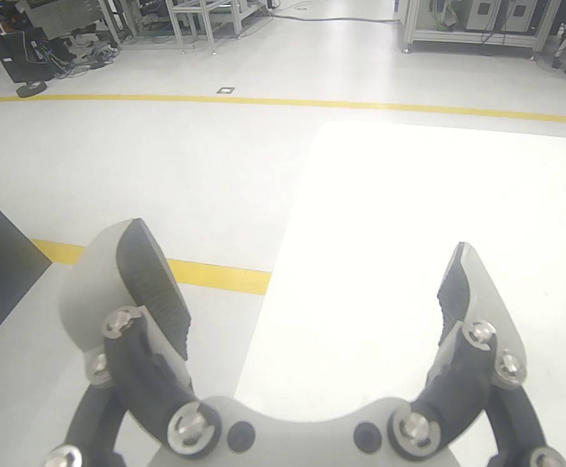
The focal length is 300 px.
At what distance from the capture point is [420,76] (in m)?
2.306

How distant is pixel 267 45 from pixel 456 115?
218.6 cm

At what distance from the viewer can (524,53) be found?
98.77 inches

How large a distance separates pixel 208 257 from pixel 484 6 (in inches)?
122.49

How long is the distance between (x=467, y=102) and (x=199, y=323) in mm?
2212

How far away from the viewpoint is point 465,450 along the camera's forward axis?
20.5 cm

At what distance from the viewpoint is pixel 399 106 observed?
1.999 metres

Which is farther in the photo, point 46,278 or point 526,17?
point 526,17

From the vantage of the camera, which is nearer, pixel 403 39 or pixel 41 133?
pixel 41 133

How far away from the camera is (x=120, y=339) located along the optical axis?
3.18 inches

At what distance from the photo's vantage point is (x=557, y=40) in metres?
2.344

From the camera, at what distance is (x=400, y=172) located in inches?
17.58

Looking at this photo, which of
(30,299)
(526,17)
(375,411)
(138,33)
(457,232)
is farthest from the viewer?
(138,33)

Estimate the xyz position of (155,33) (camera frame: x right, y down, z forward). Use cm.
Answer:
(-160.7, -250.7, 373.3)

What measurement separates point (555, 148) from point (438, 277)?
0.378 metres

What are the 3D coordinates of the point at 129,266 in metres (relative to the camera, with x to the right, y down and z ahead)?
(-0.048, 0.010, 0.096)

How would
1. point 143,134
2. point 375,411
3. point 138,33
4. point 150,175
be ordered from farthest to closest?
point 138,33, point 143,134, point 150,175, point 375,411

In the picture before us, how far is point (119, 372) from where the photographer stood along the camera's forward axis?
76 mm

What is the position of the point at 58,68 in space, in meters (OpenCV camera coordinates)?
(-2.257, -1.648, 3.001)

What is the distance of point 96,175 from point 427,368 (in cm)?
197.4

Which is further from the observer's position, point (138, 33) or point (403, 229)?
point (138, 33)

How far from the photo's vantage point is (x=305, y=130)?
188.0 cm

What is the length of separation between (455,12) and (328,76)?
1.444 m
